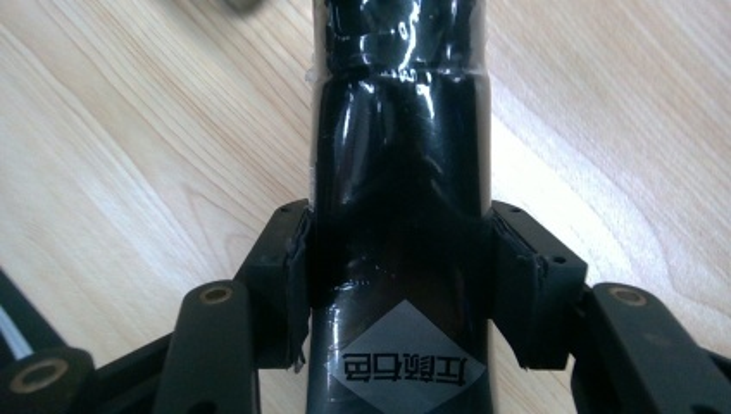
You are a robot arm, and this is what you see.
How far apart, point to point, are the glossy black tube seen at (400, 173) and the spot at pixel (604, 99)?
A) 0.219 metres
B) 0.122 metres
B
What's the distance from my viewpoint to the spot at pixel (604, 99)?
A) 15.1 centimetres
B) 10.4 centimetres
A
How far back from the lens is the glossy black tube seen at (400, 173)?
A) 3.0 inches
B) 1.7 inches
A
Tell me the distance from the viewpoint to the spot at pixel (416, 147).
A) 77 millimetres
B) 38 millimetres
A
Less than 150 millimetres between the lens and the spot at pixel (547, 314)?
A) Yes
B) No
A
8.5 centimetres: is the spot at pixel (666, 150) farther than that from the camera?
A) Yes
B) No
A
